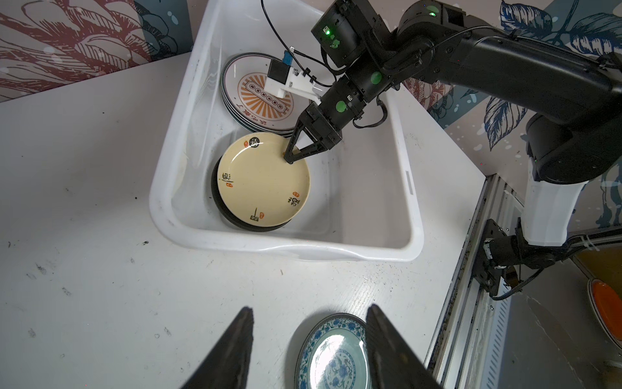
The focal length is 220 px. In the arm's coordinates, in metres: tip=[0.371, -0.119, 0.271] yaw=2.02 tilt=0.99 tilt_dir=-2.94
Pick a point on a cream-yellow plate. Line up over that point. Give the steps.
Cream-yellow plate: pixel (258, 181)
Spot straight below the gripper: (242, 313)
Offset right in the image ≈ 0.001 m
Offset up in the image ≈ 0.188 m
Image right, in the arm's axes = (cos(yaw), sin(yaw)) = (cos(2.02), sin(2.02)) = (-0.434, 0.901)
Image up, in the arm's axes = (-sin(yaw), cos(yaw)) = (-0.901, -0.434)
Move = offset right × image right + offset up × image up = 0.001 × (-0.434, 0.901) + 0.188 × (-0.901, -0.434) = (-0.170, -0.081) m
Goal = tip + move = (0.371, -0.119) + (-0.170, -0.081) = (0.201, -0.200) m
Distance to move = √((-0.170)² + (-0.081)²) = 0.188 m
Already lined up (within 0.02 m)? 0.188 ≥ 0.02, so no
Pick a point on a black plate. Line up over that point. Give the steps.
Black plate: pixel (215, 198)
Spot straight below the gripper: (242, 313)
Offset right in the image ≈ -0.061 m
Offset up in the image ≈ 0.144 m
Image right, in the arm's axes = (cos(yaw), sin(yaw)) = (cos(2.02), sin(2.02)) = (-0.434, 0.901)
Image up, in the arm's axes = (-sin(yaw), cos(yaw)) = (-0.901, -0.434)
Move = offset right × image right + offset up × image up = -0.061 × (-0.434, 0.901) + 0.144 × (-0.901, -0.434) = (-0.103, -0.117) m
Goal = tip + move = (0.371, -0.119) + (-0.103, -0.117) = (0.268, -0.236) m
Distance to move = √((-0.103)² + (-0.117)²) = 0.156 m
Already lined up (within 0.02 m)? 0.156 ≥ 0.02, so no
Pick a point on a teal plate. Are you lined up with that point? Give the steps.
Teal plate: pixel (334, 357)
Spot straight below the gripper: (242, 313)
Offset right in the image ≈ 0.142 m
Offset up in the image ≈ -0.055 m
Image right, in the arm's axes = (cos(yaw), sin(yaw)) = (cos(2.02), sin(2.02)) = (-0.434, 0.901)
Image up, in the arm's axes = (-sin(yaw), cos(yaw)) = (-0.901, -0.434)
Move = offset right × image right + offset up × image up = 0.142 × (-0.434, 0.901) + (-0.055) × (-0.901, -0.434) = (-0.012, 0.152) m
Goal = tip + move = (0.371, -0.119) + (-0.012, 0.152) = (0.359, 0.033) m
Distance to move = √((-0.012)² + 0.152²) = 0.152 m
Lined up (within 0.02 m)? 0.152 ≥ 0.02, so no
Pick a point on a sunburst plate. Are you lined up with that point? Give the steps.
Sunburst plate: pixel (249, 97)
Spot straight below the gripper: (242, 313)
Offset right in the image ≈ -0.034 m (as if seen from straight overhead; perspective puts the point's pixel right of the landing spot)
Offset up in the image ≈ 0.344 m
Image right, in the arm's axes = (cos(yaw), sin(yaw)) = (cos(2.02), sin(2.02)) = (-0.434, 0.901)
Image up, in the arm's axes = (-sin(yaw), cos(yaw)) = (-0.901, -0.434)
Move = offset right × image right + offset up × image up = -0.034 × (-0.434, 0.901) + 0.344 × (-0.901, -0.434) = (-0.295, -0.180) m
Goal = tip + move = (0.371, -0.119) + (-0.295, -0.180) = (0.076, -0.299) m
Distance to move = √((-0.295)² + (-0.180)²) = 0.346 m
Lined up (within 0.02 m)? 0.346 ≥ 0.02, so no
